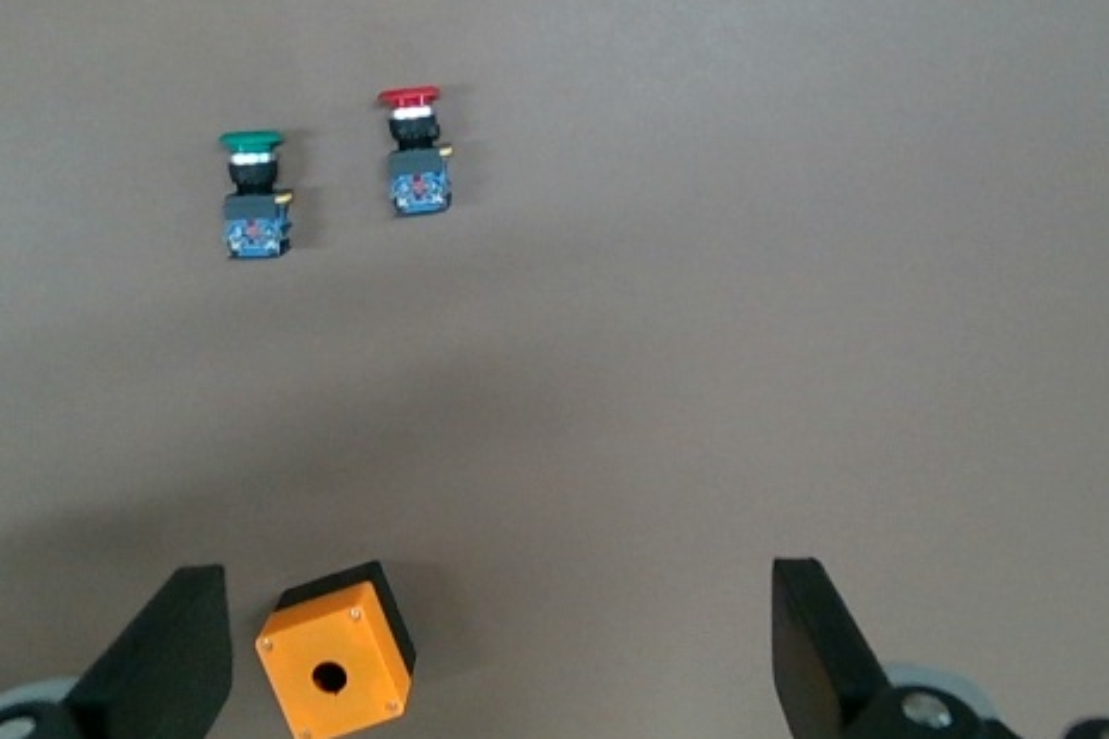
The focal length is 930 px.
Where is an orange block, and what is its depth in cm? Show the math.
Position in the image: (335, 649)
Edge pixels: (312, 581), (361, 727)
Size in pixels = √((361 − 312)² + (727 − 581)²) = 154 px
True size ≈ 9.7 cm
Distance = focal length × true size ÷ size in pixels = 930 × 9.7 ÷ 154 = 58.6 cm
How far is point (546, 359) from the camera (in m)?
0.613
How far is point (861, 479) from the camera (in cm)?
62.6
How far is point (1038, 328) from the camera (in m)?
0.613
